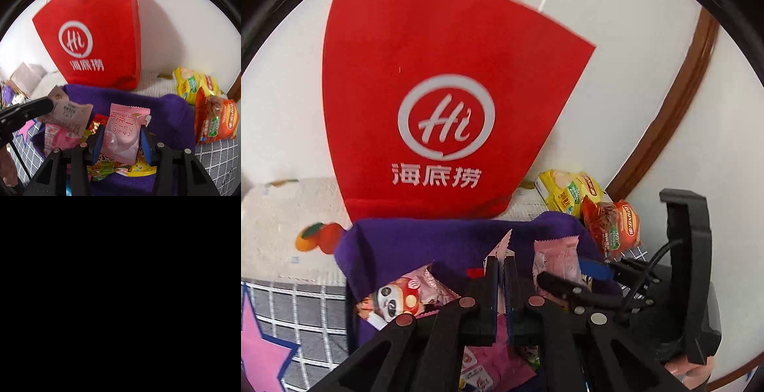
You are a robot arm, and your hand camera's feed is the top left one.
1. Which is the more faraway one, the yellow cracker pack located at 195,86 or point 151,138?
The yellow cracker pack located at 195,86.
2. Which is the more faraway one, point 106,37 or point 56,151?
Point 106,37.
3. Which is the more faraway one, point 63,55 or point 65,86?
Point 65,86.
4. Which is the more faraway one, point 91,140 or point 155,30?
Point 155,30.
